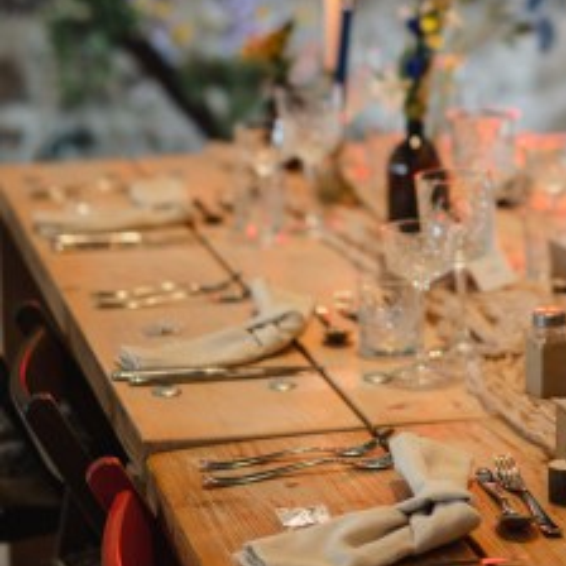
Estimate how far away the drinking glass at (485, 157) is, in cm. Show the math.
Edges: (496, 110), (496, 202)
Real size ≈ 15.8 cm
Apparent size = 202 − 110 = 92 px
Focal length ≈ 2130 px
Distance from the camera = focal length × real size ÷ apparent size = 2130 × 15.8 ÷ 92 = 365.8 cm
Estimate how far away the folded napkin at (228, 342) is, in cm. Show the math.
Edges: (137, 380), (304, 301)
Real size ≈ 25.5 cm
Apparent size = √((304 − 137)² + (380 − 301)²) = 185 px
Distance from the camera = focal length × real size ÷ apparent size = 2130 × 25.5 ÷ 185 = 293.6 cm
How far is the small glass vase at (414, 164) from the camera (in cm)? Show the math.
Edges: (425, 132), (386, 220)
Real size ≈ 16.8 cm
Apparent size = √((425 − 386)² + (220 − 132)²) = 96 px
Distance from the camera = focal length × real size ÷ apparent size = 2130 × 16.8 ÷ 96 = 372.8 cm
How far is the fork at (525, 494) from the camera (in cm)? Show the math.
Edges: (498, 457), (554, 539)
Real size ≈ 11.0 cm
Apparent size = √((554 − 498)² + (539 − 457)²) = 99 px
Distance from the camera = focal length × real size ÷ apparent size = 2130 × 11.0 ÷ 99 = 236.7 cm
